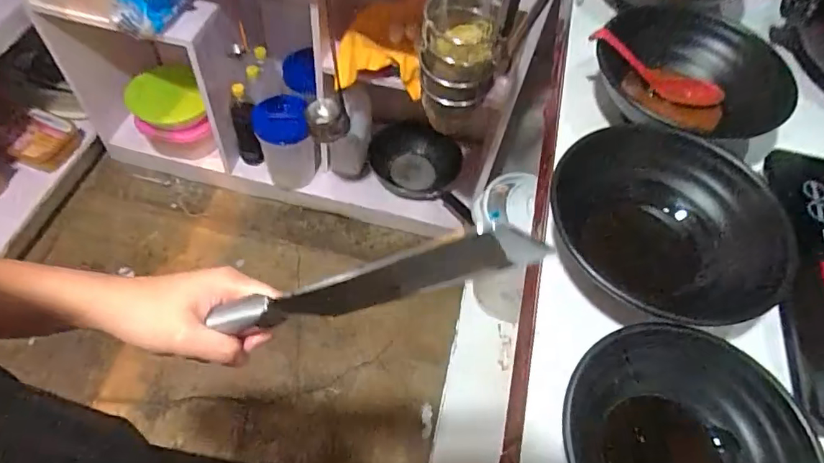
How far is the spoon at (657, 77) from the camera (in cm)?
54.0
